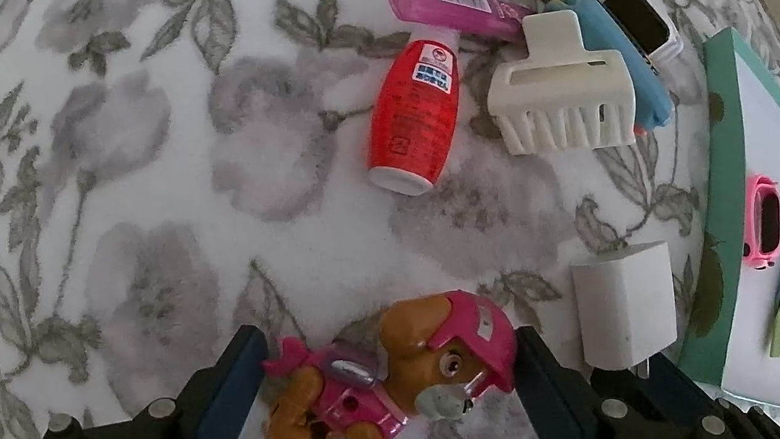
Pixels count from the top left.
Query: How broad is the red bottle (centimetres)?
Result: 2.8
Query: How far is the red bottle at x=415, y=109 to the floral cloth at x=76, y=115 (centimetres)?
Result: 13.9
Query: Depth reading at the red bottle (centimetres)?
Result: 11.6
